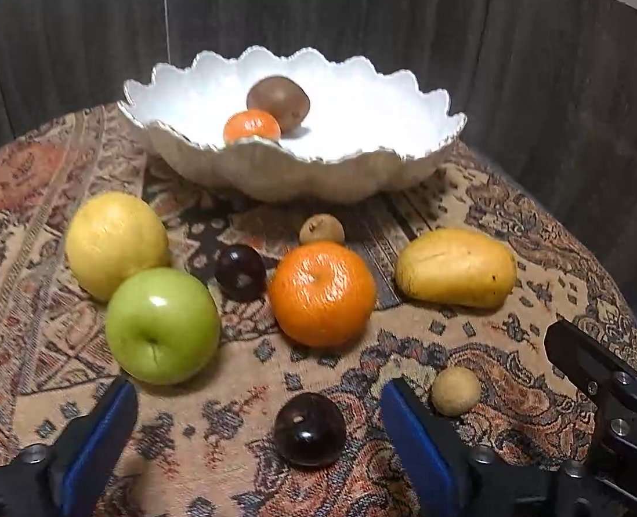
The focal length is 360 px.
- I'd like the distance from the camera to the brown kiwi near (x=277, y=103). (Unit: centimetres) No need to be exact. Return JSON.
- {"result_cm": 29}
- Which is closer: the green apple near (x=162, y=325), the mango near (x=455, y=268)? Return JSON.
- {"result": "green apple"}
- nearer the camera? point (x=198, y=358) or the white scalloped bowl near (x=379, y=170)
Return JSON.
- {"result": "point (x=198, y=358)"}
- What's the length of the vector from the green apple near (x=162, y=325) to the white scalloped bowl near (x=379, y=170), in centimetres? No need to be exact. Return JSON.
- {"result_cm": 14}
- please estimate depth for the lemon near (x=115, y=245)
(Unit: centimetres) No need to be exact. Return JSON.
- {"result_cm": 14}
- Of point (x=55, y=290) and point (x=556, y=304), which lies nearer to the camera? Return JSON.
- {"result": "point (x=55, y=290)"}
- How much more remote from the camera is point (x=404, y=148) than point (x=252, y=489), in centimetres? No need to be exact. Return JSON.
- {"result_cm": 19}
- Find the depth of point (x=485, y=153). (Unit: centimetres) No need to be exact. Return JSON.
- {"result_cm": 50}
